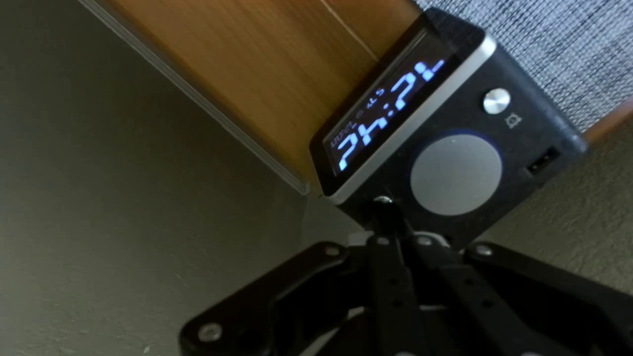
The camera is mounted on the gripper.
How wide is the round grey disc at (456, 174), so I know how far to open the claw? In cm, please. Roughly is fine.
roughly 4 cm
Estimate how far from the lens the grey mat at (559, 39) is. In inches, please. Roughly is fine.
Estimated at 8 in.
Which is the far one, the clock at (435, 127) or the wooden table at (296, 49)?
The wooden table, I'd say.
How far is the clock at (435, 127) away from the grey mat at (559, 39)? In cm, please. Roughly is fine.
About 11 cm apart.
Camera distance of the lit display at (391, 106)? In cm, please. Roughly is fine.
It's about 17 cm away.
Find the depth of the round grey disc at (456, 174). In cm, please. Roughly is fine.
Close to 16 cm.
